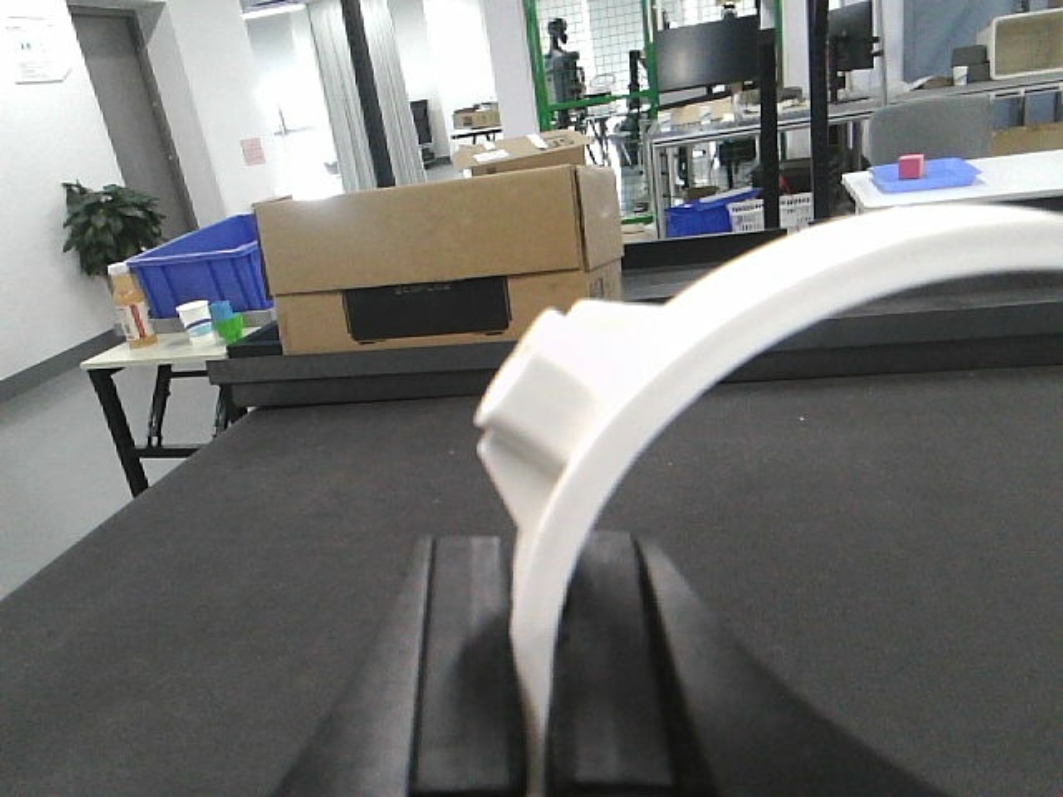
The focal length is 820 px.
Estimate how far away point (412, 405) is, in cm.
111.5
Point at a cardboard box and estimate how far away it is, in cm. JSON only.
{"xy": [437, 264], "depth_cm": 107.3}
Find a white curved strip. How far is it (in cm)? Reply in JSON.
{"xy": [636, 364], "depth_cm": 8.5}
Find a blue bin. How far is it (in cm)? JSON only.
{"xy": [211, 264], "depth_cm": 178.7}
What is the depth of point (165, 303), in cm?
184.8
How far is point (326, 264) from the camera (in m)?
1.12
